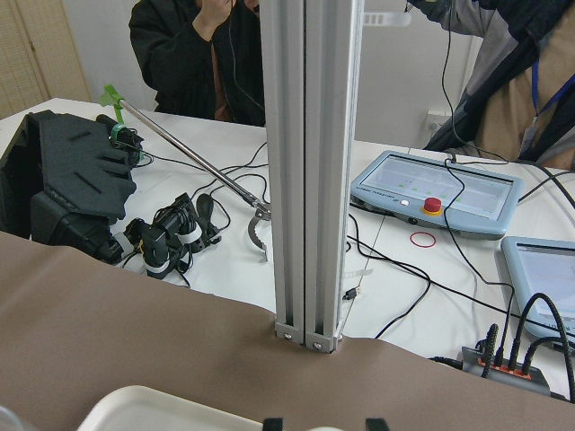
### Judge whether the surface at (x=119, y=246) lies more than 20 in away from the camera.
Yes.

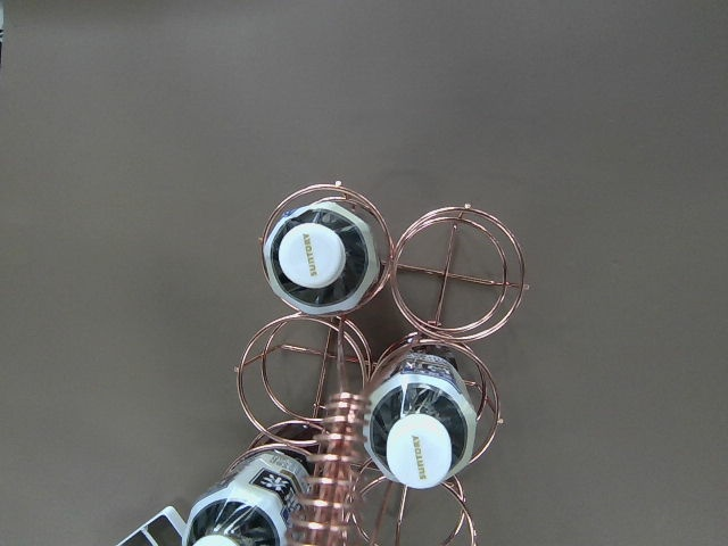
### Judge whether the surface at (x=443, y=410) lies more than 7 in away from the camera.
Yes.

